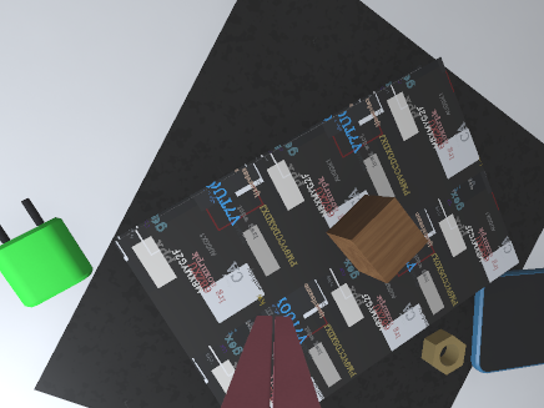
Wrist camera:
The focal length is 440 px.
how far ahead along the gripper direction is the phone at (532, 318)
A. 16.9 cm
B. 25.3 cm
A
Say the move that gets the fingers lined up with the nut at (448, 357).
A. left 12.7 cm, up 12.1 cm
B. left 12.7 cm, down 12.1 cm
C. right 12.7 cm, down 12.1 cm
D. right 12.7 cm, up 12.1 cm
C
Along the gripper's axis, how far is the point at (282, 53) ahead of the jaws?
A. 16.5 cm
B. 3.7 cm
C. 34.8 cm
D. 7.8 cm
A
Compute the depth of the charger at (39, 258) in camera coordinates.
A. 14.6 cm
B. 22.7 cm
B
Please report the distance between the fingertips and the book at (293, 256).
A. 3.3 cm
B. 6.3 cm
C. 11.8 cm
C
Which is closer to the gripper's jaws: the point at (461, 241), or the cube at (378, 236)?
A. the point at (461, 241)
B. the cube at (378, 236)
B
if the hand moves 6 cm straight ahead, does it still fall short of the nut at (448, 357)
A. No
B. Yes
B
